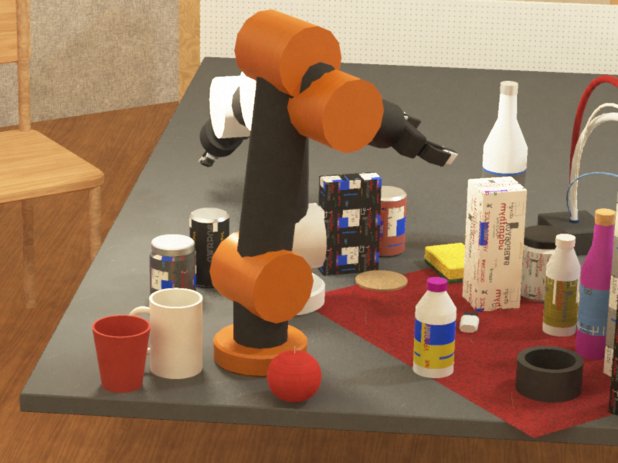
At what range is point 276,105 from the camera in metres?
2.85

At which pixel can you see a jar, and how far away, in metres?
[172,263], 3.177 metres

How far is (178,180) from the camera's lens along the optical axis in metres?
3.81

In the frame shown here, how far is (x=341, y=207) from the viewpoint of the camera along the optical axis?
3.31 metres

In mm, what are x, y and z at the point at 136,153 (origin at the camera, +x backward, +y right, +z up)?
(-6110, -536, 241)

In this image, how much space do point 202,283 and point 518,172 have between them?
591 millimetres

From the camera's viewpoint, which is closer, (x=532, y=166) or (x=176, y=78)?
(x=532, y=166)

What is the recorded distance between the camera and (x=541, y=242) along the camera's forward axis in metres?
3.22

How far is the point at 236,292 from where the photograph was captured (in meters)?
2.93

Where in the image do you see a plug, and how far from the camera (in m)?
(469, 322), 3.124 m

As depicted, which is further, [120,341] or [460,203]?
[460,203]

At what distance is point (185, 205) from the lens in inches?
144.63

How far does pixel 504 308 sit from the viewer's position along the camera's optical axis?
126.75 inches

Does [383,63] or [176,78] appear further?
[176,78]

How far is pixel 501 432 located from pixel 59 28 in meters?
3.81

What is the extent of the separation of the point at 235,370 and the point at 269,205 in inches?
10.17

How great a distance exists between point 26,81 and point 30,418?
86.9cm

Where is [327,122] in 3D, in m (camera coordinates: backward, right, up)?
(-2.793, 0.027, 0.155)

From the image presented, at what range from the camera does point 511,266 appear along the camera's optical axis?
319.7cm
